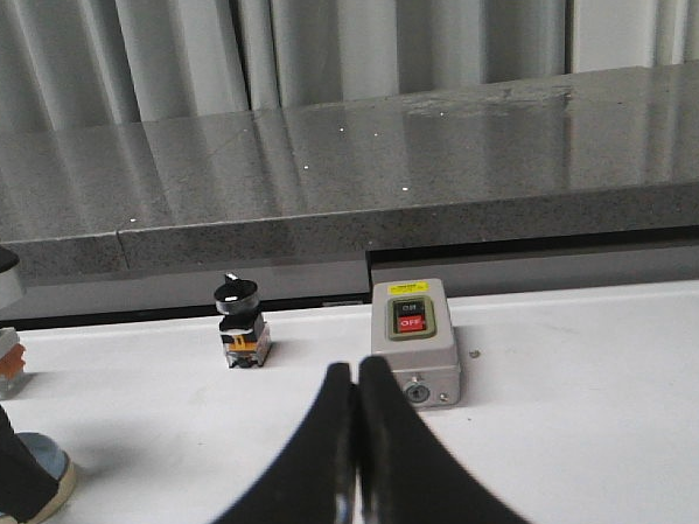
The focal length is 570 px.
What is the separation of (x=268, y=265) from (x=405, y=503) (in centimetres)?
48.1

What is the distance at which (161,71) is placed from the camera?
1121 mm

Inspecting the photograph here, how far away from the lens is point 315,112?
3.282ft

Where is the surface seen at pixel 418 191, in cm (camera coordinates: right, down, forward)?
(6.4, -6.5, 53.4)

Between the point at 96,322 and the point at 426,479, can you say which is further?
the point at 96,322

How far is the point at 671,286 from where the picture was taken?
50.7cm

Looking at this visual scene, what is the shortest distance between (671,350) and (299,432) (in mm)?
418

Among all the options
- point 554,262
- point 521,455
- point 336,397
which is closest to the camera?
point 336,397

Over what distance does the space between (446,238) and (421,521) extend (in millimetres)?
450

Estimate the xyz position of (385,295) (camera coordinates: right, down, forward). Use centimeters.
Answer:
(2.8, 2.6, 45.0)

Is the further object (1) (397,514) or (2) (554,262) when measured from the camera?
(2) (554,262)

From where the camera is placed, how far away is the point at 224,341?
0.463m

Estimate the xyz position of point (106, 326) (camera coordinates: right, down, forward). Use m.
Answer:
(-0.237, 0.063, 0.569)

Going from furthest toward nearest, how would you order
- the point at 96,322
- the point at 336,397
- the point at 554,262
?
the point at 96,322 → the point at 554,262 → the point at 336,397

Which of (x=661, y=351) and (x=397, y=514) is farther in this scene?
(x=661, y=351)

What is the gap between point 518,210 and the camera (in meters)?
0.488

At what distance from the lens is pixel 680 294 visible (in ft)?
1.617

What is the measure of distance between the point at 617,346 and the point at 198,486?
0.315 meters

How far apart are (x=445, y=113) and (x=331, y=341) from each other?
487 mm

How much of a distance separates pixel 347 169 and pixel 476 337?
25.5 centimetres

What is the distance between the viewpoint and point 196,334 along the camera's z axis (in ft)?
1.754

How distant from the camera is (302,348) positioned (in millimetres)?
491

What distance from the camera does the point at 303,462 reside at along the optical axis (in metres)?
0.077
